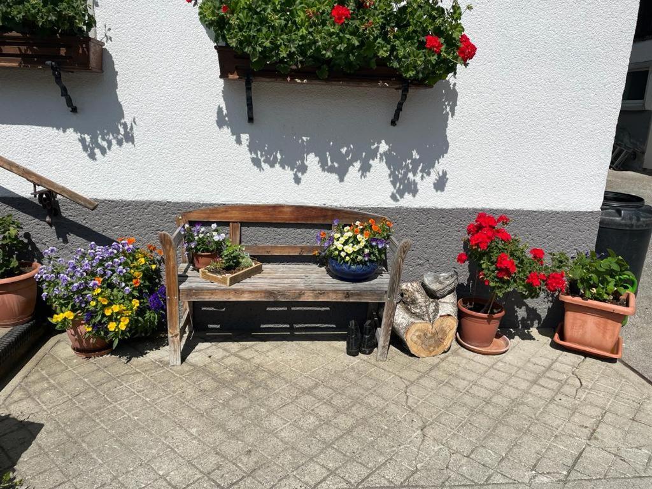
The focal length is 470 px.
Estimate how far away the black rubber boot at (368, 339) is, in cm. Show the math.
Opposite edges: (371, 319), (367, 354)
Real span ≈ 28.2 cm
Span in the image = √((371 − 367)² + (354 − 319)²) = 35 px
Distance = focal length × real span ÷ span in the image = 470 × 28.2 ÷ 35 = 378.7 cm
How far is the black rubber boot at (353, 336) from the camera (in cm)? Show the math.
Opposite edges: (354, 319), (352, 356)
Real span ≈ 28.9 cm
Span in the image = √((354 − 352)² + (356 − 319)²) = 37 px
Distance = focal length × real span ÷ span in the image = 470 × 28.9 ÷ 37 = 367.1 cm
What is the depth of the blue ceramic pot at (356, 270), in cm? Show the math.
Opposite edges: (327, 269), (376, 273)
Real span ≈ 37.0 cm
Span in the image = √((376 − 327)² + (273 − 269)²) = 49 px
Distance = focal length × real span ÷ span in the image = 470 × 37.0 ÷ 49 = 354.9 cm
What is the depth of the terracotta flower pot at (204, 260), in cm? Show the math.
Opposite edges: (192, 257), (216, 256)
Real span ≈ 19.1 cm
Span in the image = √((216 − 192)² + (257 − 256)²) = 24 px
Distance = focal length × real span ÷ span in the image = 470 × 19.1 ÷ 24 = 374.0 cm
